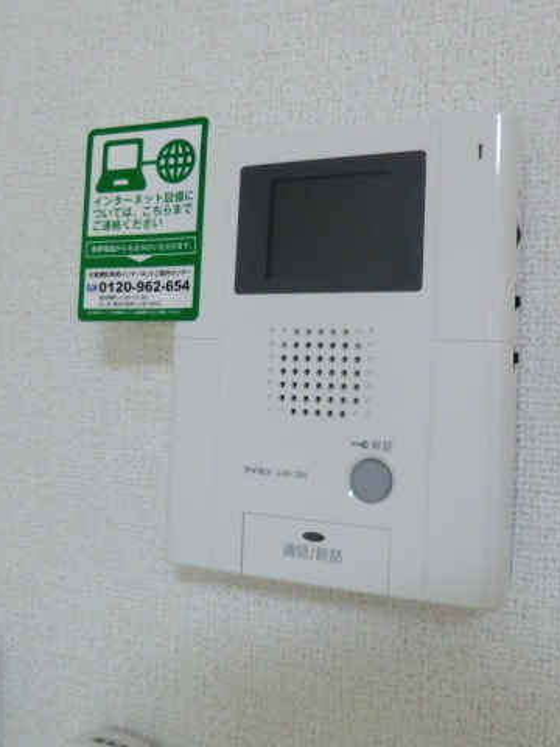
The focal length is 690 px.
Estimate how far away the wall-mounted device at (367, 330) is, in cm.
33.7
